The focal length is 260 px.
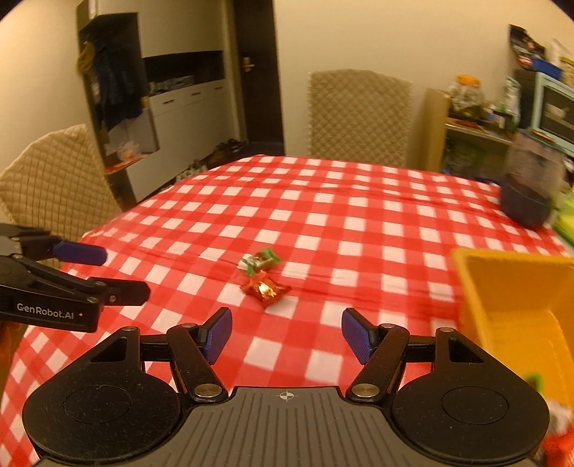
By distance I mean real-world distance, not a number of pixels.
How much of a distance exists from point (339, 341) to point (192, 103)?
263.0 cm

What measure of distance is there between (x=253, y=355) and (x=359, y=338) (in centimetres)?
13.9

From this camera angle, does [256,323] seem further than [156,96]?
No

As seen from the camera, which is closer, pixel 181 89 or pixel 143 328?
pixel 143 328

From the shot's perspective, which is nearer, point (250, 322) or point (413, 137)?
point (250, 322)

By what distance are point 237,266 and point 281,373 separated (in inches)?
5.61

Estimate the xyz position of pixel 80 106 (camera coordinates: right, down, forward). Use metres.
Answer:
(-1.645, -1.131, 1.452)

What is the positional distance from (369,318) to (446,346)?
173mm

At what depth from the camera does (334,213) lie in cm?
38.7

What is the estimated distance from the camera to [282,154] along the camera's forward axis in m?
2.754

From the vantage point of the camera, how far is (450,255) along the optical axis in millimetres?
299

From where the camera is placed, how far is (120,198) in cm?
187.3

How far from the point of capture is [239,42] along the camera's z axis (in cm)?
239.2

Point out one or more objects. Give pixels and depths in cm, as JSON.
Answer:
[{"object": "orange tray", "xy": [509, 287], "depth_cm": 20.3}]

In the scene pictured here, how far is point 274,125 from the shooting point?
9.490 feet

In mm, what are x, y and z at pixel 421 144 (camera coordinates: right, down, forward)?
(639, -486, 1081)

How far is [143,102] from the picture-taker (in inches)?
68.35

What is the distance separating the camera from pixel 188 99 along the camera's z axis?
7.028 feet
